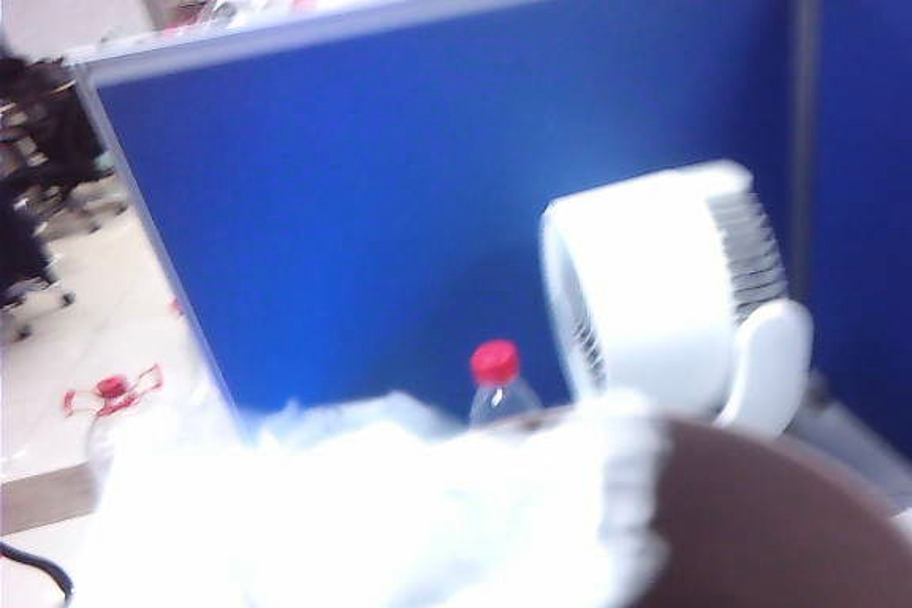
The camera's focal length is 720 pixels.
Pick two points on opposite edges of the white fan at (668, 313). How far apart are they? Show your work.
Actual size ≈ 19.2 cm
Endpoints: (557, 337), (785, 288)
Size in pixels = sqrt((785 - 557)^2 + (337 - 288)^2) = 233 px
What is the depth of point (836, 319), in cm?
70.6
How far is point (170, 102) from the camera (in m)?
0.564
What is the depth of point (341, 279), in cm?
66.6
